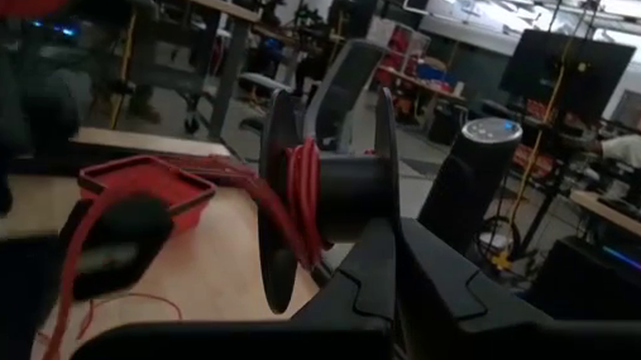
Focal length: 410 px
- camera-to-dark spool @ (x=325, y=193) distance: 0.116m
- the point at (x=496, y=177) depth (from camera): 0.868m
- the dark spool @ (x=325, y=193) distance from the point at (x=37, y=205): 0.478m
